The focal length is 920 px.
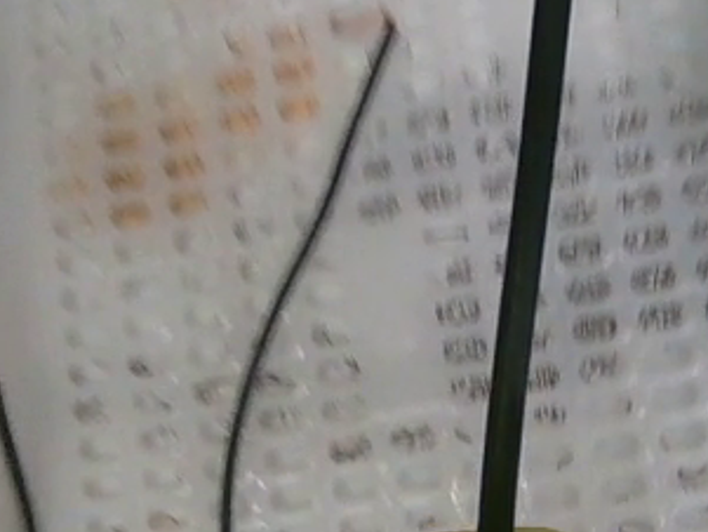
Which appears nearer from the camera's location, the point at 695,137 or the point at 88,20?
the point at 695,137

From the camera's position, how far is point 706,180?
0.209m

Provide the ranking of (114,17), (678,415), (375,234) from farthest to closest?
(114,17) > (375,234) > (678,415)

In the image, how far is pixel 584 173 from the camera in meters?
0.216

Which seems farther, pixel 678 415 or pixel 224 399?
pixel 224 399

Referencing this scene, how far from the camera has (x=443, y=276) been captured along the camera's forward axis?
22.3 cm

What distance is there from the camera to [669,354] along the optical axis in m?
0.209

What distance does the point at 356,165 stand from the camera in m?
0.230

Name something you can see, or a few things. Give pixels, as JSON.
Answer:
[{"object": "black cable", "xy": [532, 198]}]

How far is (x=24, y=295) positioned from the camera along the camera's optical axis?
0.245m

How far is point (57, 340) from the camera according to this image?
0.802 ft

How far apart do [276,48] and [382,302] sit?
0.231 feet

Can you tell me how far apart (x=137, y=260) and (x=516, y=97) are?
0.341 ft

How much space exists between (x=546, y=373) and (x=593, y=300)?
0.021 metres

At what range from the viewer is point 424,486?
0.221 metres

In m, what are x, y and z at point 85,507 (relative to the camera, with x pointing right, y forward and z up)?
(-0.066, 0.239, -0.060)

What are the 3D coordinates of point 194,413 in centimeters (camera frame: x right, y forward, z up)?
(-3.9, 23.6, -3.6)

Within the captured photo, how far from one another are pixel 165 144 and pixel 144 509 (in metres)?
0.091
